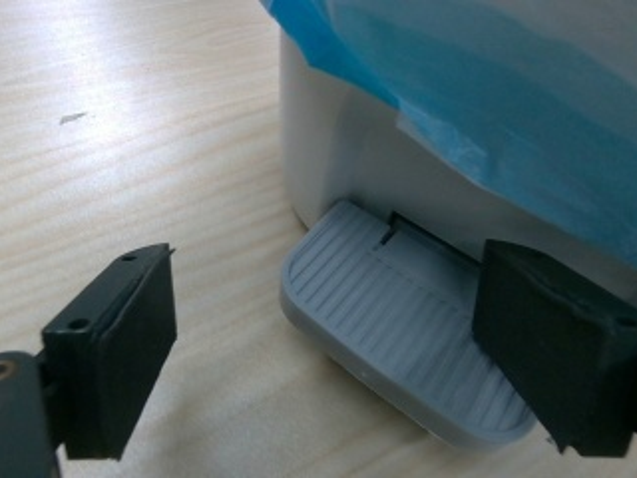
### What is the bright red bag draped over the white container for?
The bag is blue, not red.

### How far off is the spot at (28,120) from whoever took this picture? Report lengths in centimeters.
18 centimeters.

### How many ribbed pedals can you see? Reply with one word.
One

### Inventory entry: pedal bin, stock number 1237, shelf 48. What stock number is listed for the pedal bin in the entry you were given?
Stock number 1237

### Give the depth of the ribbed grey foot pedal @ (397,323) relative to the camera. Report lengths in centimeters.
11 centimeters.

### Please tell me the depth of the spot at (204,190) as seen from the camera. Report lengths in centimeters.
17 centimeters.

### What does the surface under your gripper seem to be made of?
It seems to be made of light wood or a wood-look laminate.

